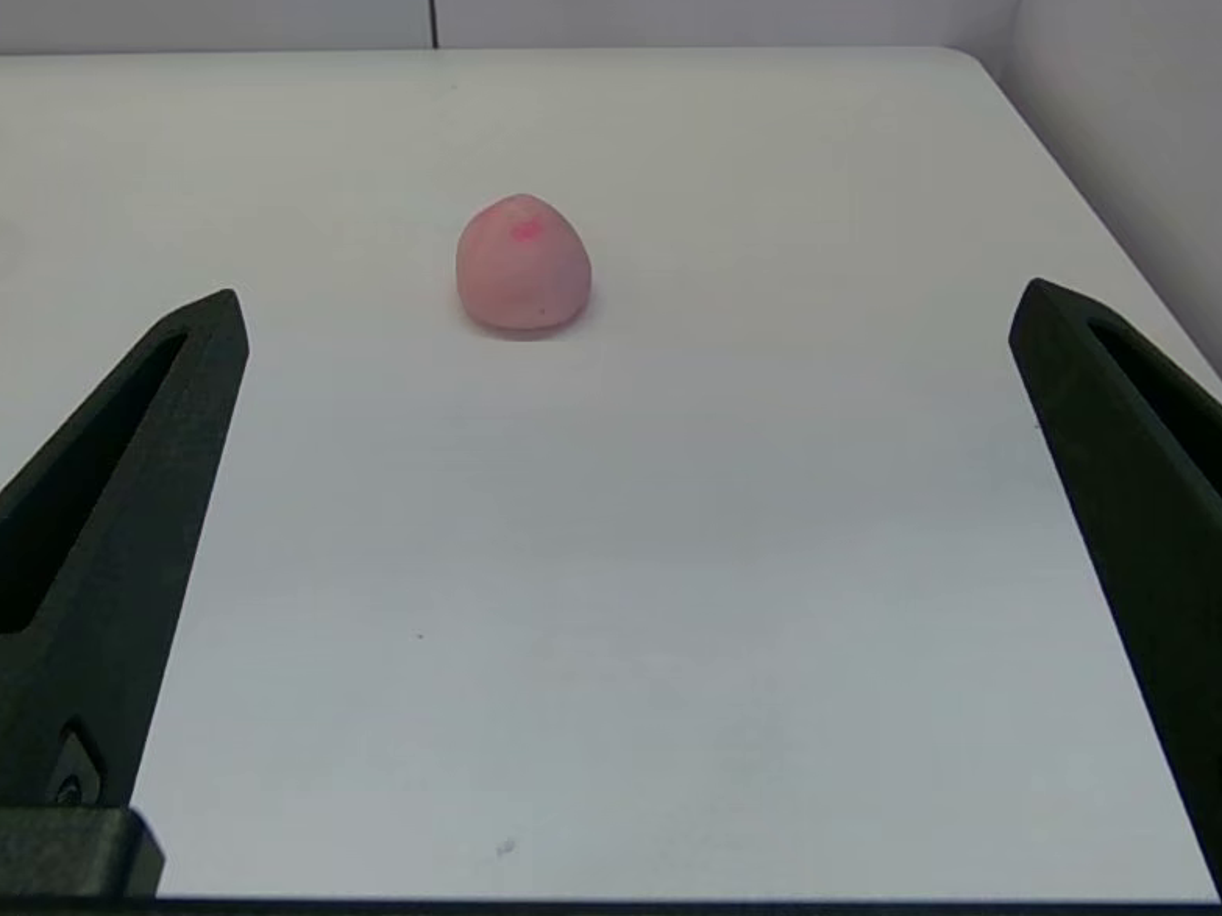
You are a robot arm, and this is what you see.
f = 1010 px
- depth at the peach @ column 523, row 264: 40.4 cm.
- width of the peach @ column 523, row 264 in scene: 5.6 cm.
